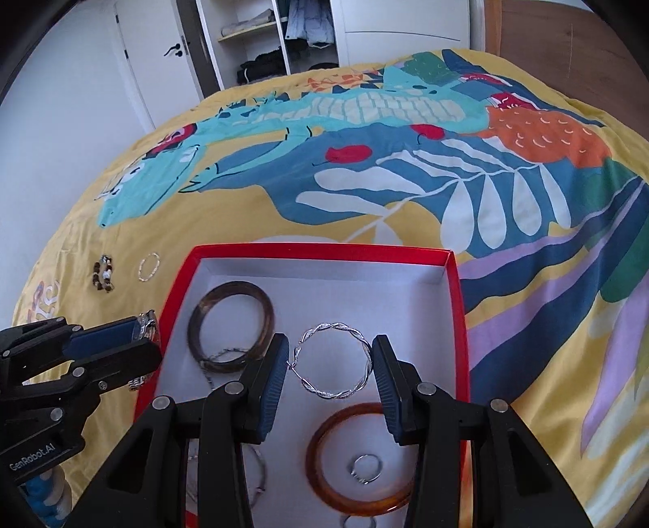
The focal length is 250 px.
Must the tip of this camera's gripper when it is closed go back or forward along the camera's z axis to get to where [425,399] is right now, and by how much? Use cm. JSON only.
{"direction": "back", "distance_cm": 5.8}

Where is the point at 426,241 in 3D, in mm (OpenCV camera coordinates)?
(82, -30, 201)

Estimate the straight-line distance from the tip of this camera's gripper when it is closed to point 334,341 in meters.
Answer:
0.041

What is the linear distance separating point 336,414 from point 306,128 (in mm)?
417

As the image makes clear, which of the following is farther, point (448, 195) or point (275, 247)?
point (448, 195)

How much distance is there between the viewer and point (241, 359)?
0.162m

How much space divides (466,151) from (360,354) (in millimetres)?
305

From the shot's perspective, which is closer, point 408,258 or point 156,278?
point 408,258

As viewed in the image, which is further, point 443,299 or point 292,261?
point 292,261

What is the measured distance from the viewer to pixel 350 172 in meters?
0.267

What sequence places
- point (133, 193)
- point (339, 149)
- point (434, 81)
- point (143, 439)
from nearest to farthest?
1. point (143, 439)
2. point (339, 149)
3. point (133, 193)
4. point (434, 81)

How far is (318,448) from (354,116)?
46.7cm

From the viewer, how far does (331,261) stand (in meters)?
0.179

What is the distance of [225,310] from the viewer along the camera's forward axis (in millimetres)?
194

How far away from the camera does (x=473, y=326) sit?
156 millimetres

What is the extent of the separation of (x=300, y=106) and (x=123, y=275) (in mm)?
492

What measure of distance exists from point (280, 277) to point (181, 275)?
0.273 ft

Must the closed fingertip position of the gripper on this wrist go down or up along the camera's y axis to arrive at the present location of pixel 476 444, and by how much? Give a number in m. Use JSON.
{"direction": "down", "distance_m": 0.020}

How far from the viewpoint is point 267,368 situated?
91mm

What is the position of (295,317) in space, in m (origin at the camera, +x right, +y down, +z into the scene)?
(-0.026, 0.029, 0.183)

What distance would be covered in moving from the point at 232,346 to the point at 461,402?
0.521ft

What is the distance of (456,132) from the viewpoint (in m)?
0.318

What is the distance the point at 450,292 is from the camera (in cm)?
14.8

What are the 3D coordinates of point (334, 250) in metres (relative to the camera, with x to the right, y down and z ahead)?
(0.003, -0.018, 0.172)

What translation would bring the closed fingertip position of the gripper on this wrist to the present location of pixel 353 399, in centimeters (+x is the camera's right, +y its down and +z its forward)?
(1.4, 4.1, 1.7)

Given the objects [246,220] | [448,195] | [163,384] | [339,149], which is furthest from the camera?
[339,149]

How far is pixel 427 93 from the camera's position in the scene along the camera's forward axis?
464 mm
